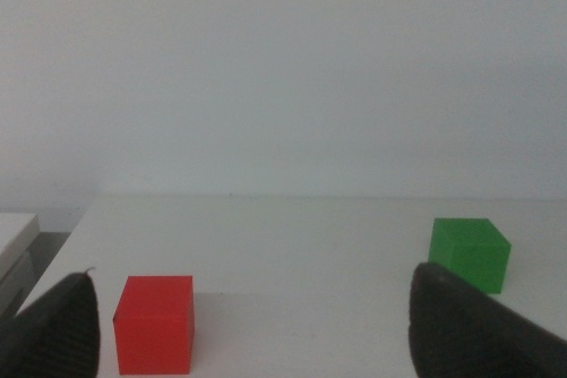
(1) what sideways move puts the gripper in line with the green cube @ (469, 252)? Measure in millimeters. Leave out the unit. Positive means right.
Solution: 195
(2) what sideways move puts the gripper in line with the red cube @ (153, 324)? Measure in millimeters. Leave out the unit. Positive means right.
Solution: -61
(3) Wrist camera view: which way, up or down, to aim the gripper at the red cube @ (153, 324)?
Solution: down
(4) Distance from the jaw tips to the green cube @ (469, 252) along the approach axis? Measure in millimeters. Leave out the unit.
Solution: 282
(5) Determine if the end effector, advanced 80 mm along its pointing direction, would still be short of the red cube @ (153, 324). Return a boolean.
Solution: true
